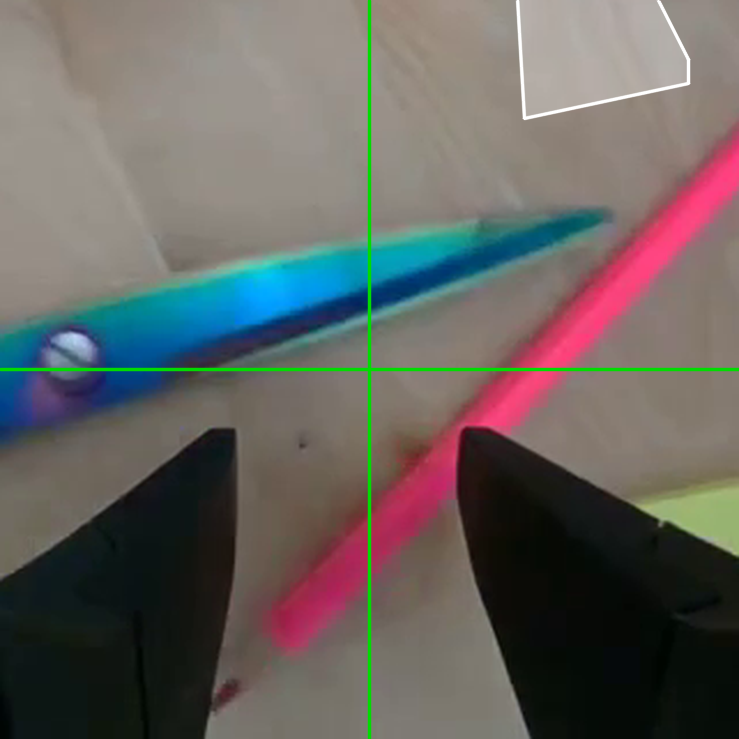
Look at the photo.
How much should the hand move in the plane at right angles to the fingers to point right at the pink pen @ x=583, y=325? 4.3 centimetres to the right and 1.1 centimetres up
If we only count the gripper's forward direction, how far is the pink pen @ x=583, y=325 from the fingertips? 2.6 centimetres
